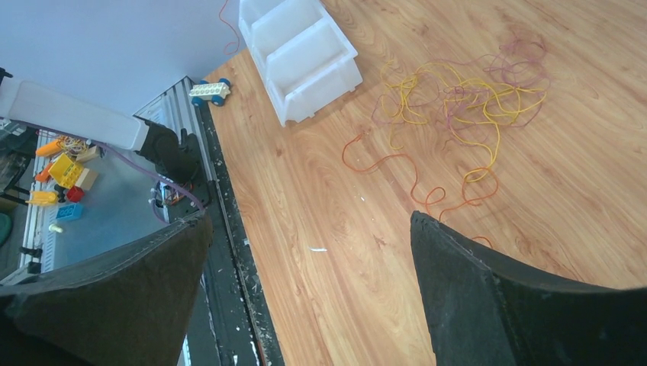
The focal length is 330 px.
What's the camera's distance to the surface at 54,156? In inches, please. 38.5 in
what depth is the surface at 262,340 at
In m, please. 0.494 m
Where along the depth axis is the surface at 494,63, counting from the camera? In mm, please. 516 mm
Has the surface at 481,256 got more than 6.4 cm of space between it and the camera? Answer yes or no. Yes
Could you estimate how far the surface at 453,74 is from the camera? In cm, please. 54.0 cm
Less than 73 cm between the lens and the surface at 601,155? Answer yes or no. Yes
